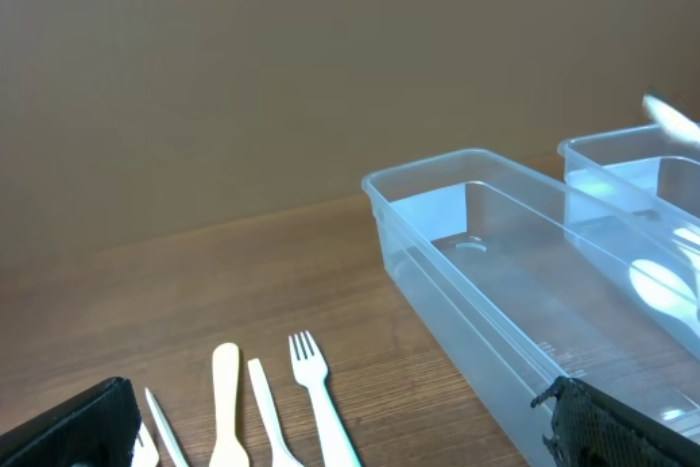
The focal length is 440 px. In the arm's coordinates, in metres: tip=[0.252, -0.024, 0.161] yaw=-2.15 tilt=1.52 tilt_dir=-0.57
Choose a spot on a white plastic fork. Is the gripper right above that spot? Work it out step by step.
White plastic fork: pixel (144, 463)
Where the gripper would land: below the image
Error right in the image ≈ -0.164 m
Error up in the image ≈ 0.117 m
Image right, in the arm's axes = (cos(yaw), sin(yaw)) = (cos(-2.15), sin(-2.15)) = (-0.547, -0.837)
Image up, in the arm's axes = (-sin(yaw), cos(yaw)) = (0.837, -0.547)
Move = error right × image right + error up × image up = -0.164 × (-0.547, -0.837) + 0.117 × (0.837, -0.547) = (0.188, 0.073) m
New position = tip + move = (0.252, -0.024) + (0.188, 0.073) = (0.440, 0.049) m
Length of the move = √(0.188² + 0.073²) = 0.202 m
Lined up (within 0.02 m)? 0.202 ≥ 0.02, so no
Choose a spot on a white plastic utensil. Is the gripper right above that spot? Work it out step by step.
White plastic utensil: pixel (285, 466)
Where the gripper would land: below the image
Error right in the image ≈ -0.066 m
Error up in the image ≈ 0.108 m
Image right, in the arm's axes = (cos(yaw), sin(yaw)) = (cos(-2.15), sin(-2.15)) = (-0.547, -0.837)
Image up, in the arm's axes = (-sin(yaw), cos(yaw)) = (0.837, -0.547)
Move = error right × image right + error up × image up = -0.066 × (-0.547, -0.837) + 0.108 × (0.837, -0.547) = (0.126, -0.004) m
New position = tip + move = (0.252, -0.024) + (0.126, -0.004) = (0.378, -0.028) m
Length of the move = √(0.126² + (-0.004)²) = 0.126 m
Lined up (within 0.02 m)? 0.126 ≥ 0.02, so no
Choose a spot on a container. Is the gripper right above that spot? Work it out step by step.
Container: pixel (549, 292)
Where the gripper would land: below the image
Error right in the image ≈ 0.154 m
Error up in the image ≈ 0.249 m
Image right, in the arm's axes = (cos(yaw), sin(yaw)) = (cos(-2.15), sin(-2.15)) = (-0.547, -0.837)
Image up, in the arm's axes = (-sin(yaw), cos(yaw)) = (0.837, -0.547)
Move = error right × image right + error up × image up = 0.154 × (-0.547, -0.837) + 0.249 × (0.837, -0.547) = (0.124, -0.265) m
New position = tip + move = (0.252, -0.024) + (0.124, -0.265) = (0.376, -0.289) m
Length of the move = √(0.124² + (-0.265)²) = 0.293 m
Lined up (within 0.02 m)? 0.293 ≥ 0.02, so no
